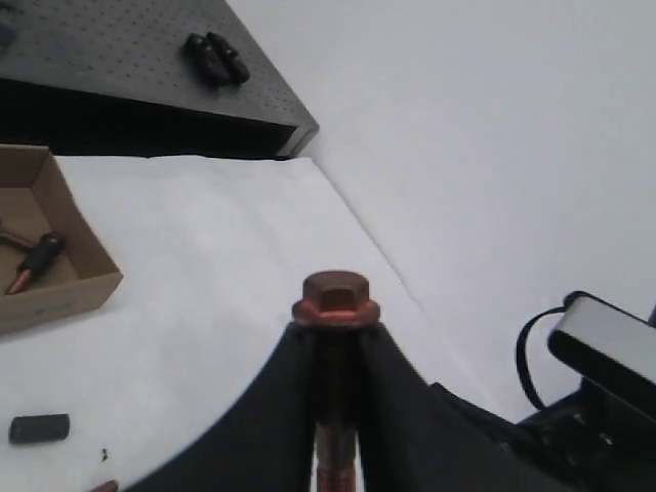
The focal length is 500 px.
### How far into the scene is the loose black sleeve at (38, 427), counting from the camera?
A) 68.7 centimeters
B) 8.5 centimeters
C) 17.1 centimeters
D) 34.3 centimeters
D) 34.3 centimeters

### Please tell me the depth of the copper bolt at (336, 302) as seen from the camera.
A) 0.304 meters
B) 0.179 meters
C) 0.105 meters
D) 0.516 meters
C) 0.105 meters

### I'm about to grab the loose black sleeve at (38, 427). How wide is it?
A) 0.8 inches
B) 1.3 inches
A) 0.8 inches

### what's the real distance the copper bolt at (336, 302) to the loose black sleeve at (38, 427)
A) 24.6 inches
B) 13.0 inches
B) 13.0 inches

